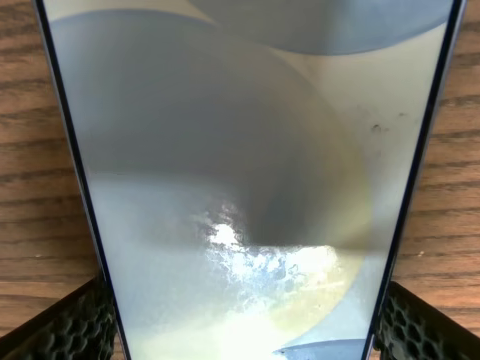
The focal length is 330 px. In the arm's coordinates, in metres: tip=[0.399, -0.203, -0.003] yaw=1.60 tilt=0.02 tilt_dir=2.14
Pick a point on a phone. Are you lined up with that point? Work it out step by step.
Phone: at (249, 105)
Going straight down, the gripper lands at: (250, 295)
Offset right in the image ≈ 0.000 m
Offset up in the image ≈ 0.056 m
Image right, in the arm's axes = (cos(yaw), sin(yaw)) = (cos(1.60), sin(1.60)) = (-0.029, 1.000)
Image up, in the arm's axes = (-sin(yaw), cos(yaw)) = (-1.000, -0.029)
Move = offset right * image right + offset up * image up = 0.000 * (-0.029, 1.000) + 0.056 * (-1.000, -0.029) = (-0.056, -0.002) m
Target = tip + move = (0.399, -0.203) + (-0.056, -0.002) = (0.343, -0.205) m
Length of the move = sqrt((-0.056)^2 + (-0.002)^2) = 0.056 m
Lined up (within 0.02 m)? 0.056 >= 0.02, so no
